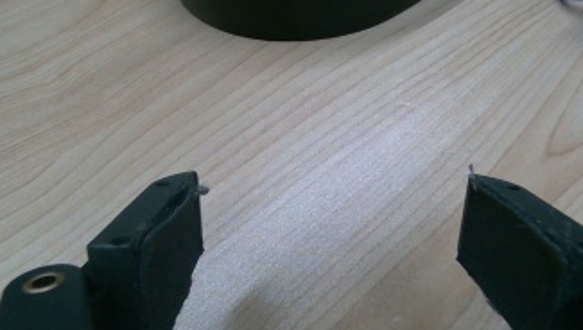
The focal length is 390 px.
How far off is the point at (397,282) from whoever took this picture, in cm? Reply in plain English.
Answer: The z-distance from the camera to the point at (397,282) is 11.7 cm.
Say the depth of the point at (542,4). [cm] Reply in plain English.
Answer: The camera sees the point at (542,4) at a depth of 18.9 cm.
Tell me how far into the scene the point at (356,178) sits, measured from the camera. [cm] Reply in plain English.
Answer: The point at (356,178) appears at a camera distance of 13.9 cm.
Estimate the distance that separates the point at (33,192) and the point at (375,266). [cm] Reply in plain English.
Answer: The distance from the point at (33,192) to the point at (375,266) is 12.8 cm.
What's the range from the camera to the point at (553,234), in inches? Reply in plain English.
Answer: The range from the camera to the point at (553,234) is 2.6 in.
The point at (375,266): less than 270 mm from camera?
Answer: Yes.
